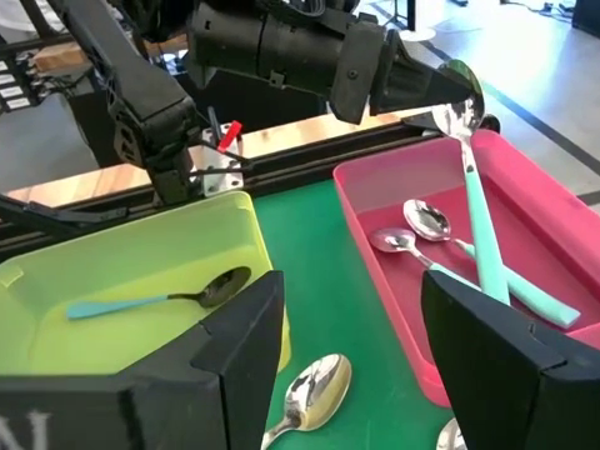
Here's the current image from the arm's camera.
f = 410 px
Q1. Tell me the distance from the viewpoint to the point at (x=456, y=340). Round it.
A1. around 9 cm

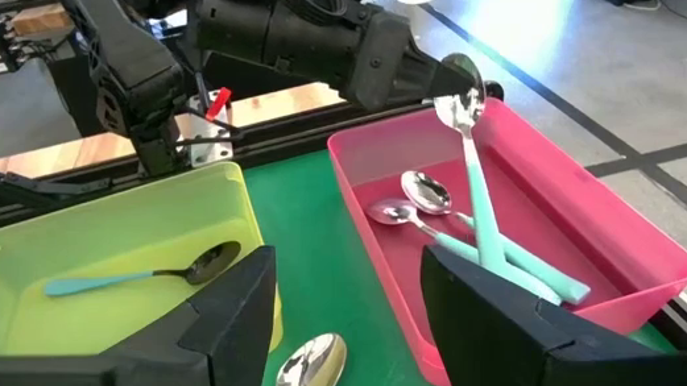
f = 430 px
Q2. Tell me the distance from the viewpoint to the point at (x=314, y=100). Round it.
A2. around 62 cm

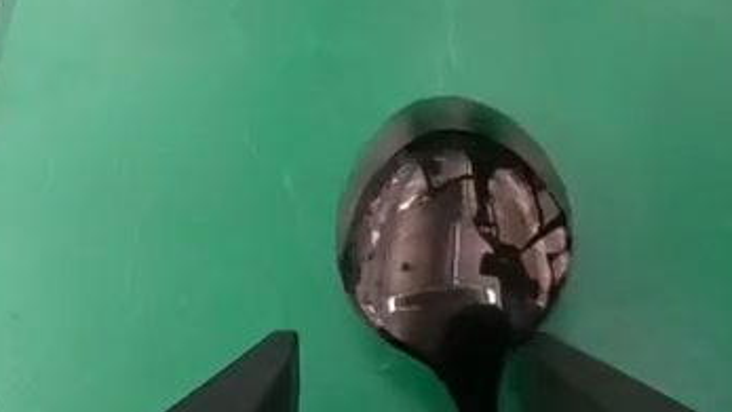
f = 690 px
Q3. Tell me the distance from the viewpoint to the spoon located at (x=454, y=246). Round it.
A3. around 10 cm

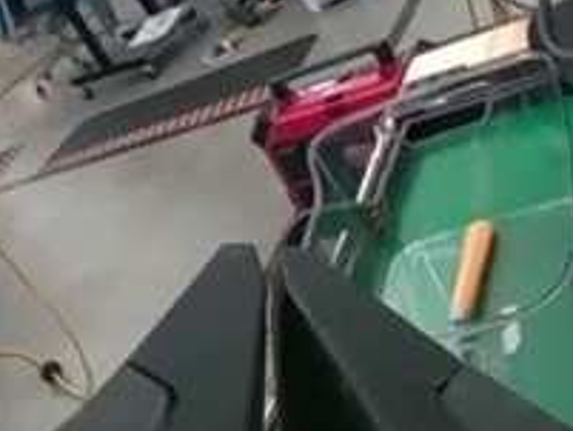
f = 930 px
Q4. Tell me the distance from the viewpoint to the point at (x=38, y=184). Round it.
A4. around 413 cm

